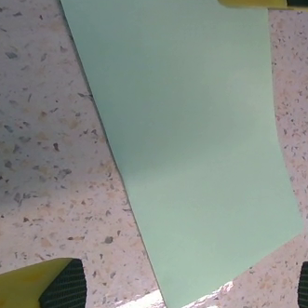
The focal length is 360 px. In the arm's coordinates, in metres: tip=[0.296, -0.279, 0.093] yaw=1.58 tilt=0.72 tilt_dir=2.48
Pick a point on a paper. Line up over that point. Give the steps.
Paper: at (178, 107)
Where the gripper would land: (107, 228)
Error right in the image: about 0.035 m
Error up in the image: about 0.059 m
Image right, in the arm's axes = (cos(yaw), sin(yaw)) = (cos(1.58), sin(1.58)) = (-0.009, 1.000)
Image up, in the arm's axes = (-sin(yaw), cos(yaw)) = (-1.000, -0.009)
Move = error right * image right + error up * image up = 0.035 * (-0.009, 1.000) + 0.059 * (-1.000, -0.009) = (-0.059, 0.034) m
New position = tip + move = (0.296, -0.279) + (-0.059, 0.034) = (0.237, -0.245) m
Distance to move = sqrt((-0.059)^2 + 0.034^2) = 0.068 m
Already lined up (within 0.02 m)? 0.068 >= 0.02, so no
